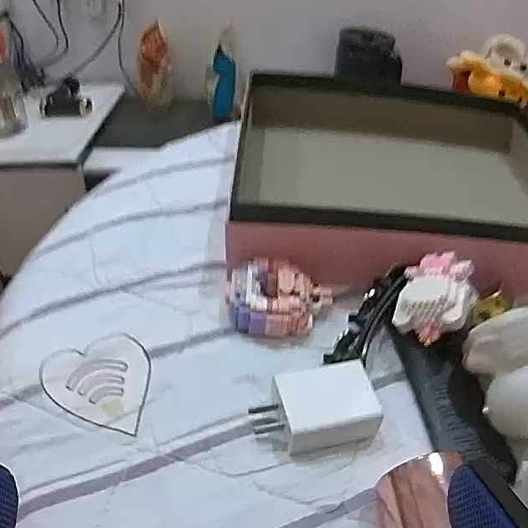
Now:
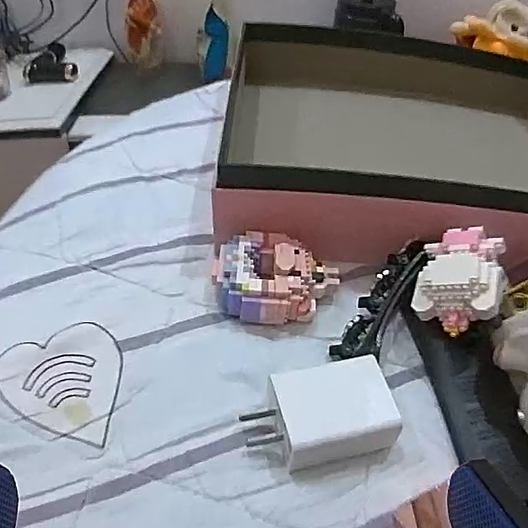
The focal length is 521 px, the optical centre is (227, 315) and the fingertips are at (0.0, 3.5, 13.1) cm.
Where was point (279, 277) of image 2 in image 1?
[282, 297]
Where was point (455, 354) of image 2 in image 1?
[432, 361]
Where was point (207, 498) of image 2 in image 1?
[222, 475]
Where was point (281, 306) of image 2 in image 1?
[283, 321]
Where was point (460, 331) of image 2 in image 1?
[433, 340]
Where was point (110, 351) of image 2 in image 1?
[139, 358]
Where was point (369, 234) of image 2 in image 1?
[360, 261]
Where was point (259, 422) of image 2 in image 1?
[264, 415]
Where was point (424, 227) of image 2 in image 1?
[407, 254]
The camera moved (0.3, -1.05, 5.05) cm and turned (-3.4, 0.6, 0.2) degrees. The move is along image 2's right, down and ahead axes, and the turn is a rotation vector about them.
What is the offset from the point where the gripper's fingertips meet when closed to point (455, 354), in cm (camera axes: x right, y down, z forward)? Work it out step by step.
Match in image 1: (432, 361)
Lens distortion: too large to triangulate
Depth ≈ 24.1 cm
Right of the camera ≈ 11.4 cm
Down from the camera ≈ 1.9 cm
Offset = (right, down, depth) - fingertips = (11.4, 1.9, 24.1) - (0.0, 3.5, 13.1) = (11.4, -1.6, 11.0) cm
Between the fingers? no
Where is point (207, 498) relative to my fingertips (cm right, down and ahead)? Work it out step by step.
Match in image 1: (222, 475)
Lens distortion: small
With the camera's turn undone = (222, 475) rotated by (3.4, -0.6, -0.2) degrees = (217, 442)
Parallax in y = 442 - 498 = -56 px
Pixels from centre = 442 - 315 = 127 px
Depth = (focal length * move down - pixels from centre * move ahead) / parallax = (521 * (-1.05) - 127 * 5.05) / (-56) = (-547.05 - 641.35) / (-56) = -1188.4 / (-56) = 21.2 cm
Right of the camera ≈ -0.9 cm
Down from the camera ≈ 7.8 cm
Offset = (right, down, depth) - fingertips = (-0.9, 7.8, 21.2) - (0.0, 3.5, 13.1) = (-0.9, 4.3, 8.1) cm
Between the fingers? no
